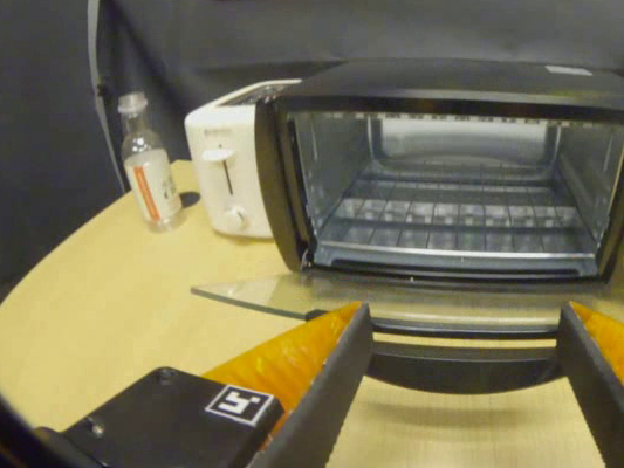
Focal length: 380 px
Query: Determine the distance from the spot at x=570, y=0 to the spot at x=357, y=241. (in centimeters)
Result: about 55.2 cm
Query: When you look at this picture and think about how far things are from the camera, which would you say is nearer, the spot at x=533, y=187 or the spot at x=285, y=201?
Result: the spot at x=285, y=201
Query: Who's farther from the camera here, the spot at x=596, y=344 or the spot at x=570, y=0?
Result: the spot at x=570, y=0
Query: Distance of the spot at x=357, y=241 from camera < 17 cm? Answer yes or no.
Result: no
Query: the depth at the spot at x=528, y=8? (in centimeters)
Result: about 41.8 cm
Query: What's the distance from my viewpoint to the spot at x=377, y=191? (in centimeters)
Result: about 41.7 cm
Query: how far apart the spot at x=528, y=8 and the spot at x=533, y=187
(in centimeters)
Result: about 35.5 cm
